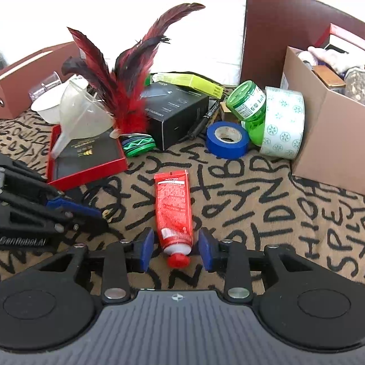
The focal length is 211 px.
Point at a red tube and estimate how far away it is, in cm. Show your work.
Pixel: (174, 207)
Endpoints: (155, 221), (192, 218)
Apparent span = √((192 − 155)² + (221 − 218)²) = 37 px
Real span ≈ 3.1 cm
Depth = focal length × real span / apparent span = 211 × 3.1 / 37 = 17.7 cm
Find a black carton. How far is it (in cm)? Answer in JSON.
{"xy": [177, 115], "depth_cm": 24.8}
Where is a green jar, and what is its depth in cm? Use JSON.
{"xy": [247, 101], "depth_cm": 20.8}
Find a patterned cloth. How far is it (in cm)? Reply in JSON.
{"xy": [269, 219], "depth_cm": 19.4}
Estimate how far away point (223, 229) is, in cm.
19.0
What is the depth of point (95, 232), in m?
0.186
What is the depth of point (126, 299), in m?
0.054
